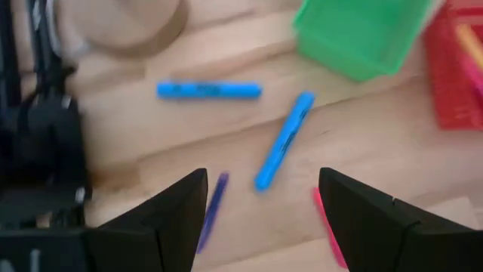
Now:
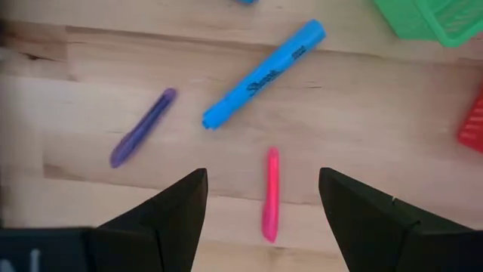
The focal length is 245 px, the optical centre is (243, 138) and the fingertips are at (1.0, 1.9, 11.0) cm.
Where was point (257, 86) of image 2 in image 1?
[285, 147]
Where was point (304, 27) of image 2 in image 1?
[299, 97]
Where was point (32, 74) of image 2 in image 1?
[116, 201]
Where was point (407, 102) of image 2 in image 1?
[390, 117]
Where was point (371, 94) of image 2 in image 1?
[362, 122]
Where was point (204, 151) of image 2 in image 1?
[264, 212]
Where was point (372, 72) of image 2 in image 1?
[355, 109]
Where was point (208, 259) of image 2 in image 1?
out of view
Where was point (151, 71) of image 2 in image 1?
[205, 166]
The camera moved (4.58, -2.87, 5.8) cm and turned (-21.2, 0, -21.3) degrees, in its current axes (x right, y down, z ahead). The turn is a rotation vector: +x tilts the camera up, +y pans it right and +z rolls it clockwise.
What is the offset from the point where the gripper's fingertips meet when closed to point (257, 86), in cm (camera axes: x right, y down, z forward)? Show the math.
Same point in image 1: (285, 147)
Lens distortion: small
Corrected for the turn = (285, 147) rotated by (21.2, 0, 21.3) degrees = (298, 71)
Shift in x = 298 − 257 = 41 px
Pixels from centre = 298 − 243 = 55 px
Depth = (focal length × move right − pixels from centre × move ahead) / shift = (245 × 4.58 − 55 × 5.8) / 41 = (1122.1 − 319) / 41 = 803.1 / 41 = 19.6 cm
Right of the camera = (x − centre x) × depth / focal length = (257 − 243) × 19.6 / 245 = 1.1 cm
Down from the camera = (y − centre y) × depth / focal length = (86 − 138) × 19.6 / 245 = -4.2 cm
Offset = (right, down, depth) − fingertips = (1.1, -4.2, 19.6) − (1.0, 1.9, 11.0) = (0.1, -6.1, 8.6) cm
Between the fingers? no
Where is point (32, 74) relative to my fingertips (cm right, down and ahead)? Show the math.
Same point in image 1: (116, 201)
Lens distortion: small
Corrected for the turn = (116, 201) rotated by (21.2, 0, 21.3) degrees = (117, 60)
Shift in x = 117 − 32 = 85 px
Pixels from centre = 117 − 243 = -126 px
Depth = (focal length × move right − pixels from centre × move ahead) / shift = (245 × 4.58 − (-126) × 5.8) / 85 = (1122.1 − (-730.8)) / 85 = 1852.9 / 85 = 21.8 cm
Right of the camera ≈ -19.1 cm
Down from the camera ≈ -5.7 cm
Offset = (right, down, depth) − fingertips = (-19.1, -5.7, 21.8) − (1.0, 1.9, 11.0) = (-20.1, -7.6, 10.8) cm
Between the fingers? no
